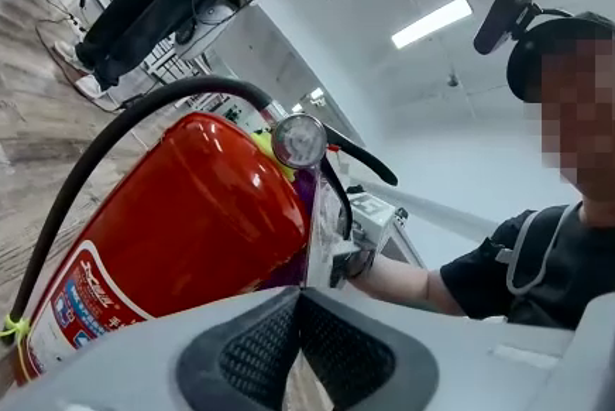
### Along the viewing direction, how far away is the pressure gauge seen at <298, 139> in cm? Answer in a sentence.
From the look of it, the pressure gauge seen at <298, 139> is 13.5 centimeters from the camera.

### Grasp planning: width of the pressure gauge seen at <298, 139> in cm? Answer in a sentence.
From the image, the width of the pressure gauge seen at <298, 139> is estimated at 3.6 centimeters.

